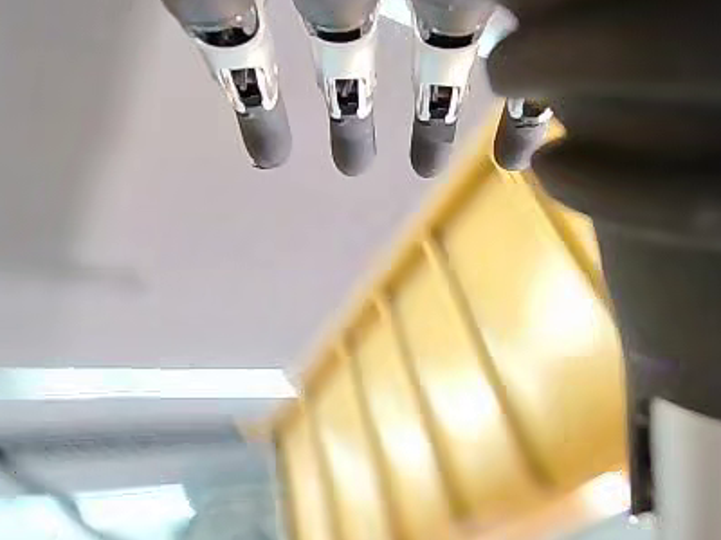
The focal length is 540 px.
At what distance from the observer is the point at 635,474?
0.078m

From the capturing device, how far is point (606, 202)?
58 mm

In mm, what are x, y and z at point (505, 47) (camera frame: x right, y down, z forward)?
(18, -28, 66)

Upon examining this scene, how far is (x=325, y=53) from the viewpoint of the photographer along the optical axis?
14.5cm

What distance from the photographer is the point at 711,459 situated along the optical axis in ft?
0.205

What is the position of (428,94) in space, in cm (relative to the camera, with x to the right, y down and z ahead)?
(2.0, -5.1, 15.4)

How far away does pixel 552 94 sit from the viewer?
0.204 feet

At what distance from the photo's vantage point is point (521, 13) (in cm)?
6.5

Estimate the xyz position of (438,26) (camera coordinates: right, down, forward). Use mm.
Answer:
(17, -53, 115)

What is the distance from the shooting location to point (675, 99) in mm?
50

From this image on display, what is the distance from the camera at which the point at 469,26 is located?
0.374 feet

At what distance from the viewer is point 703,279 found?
55mm
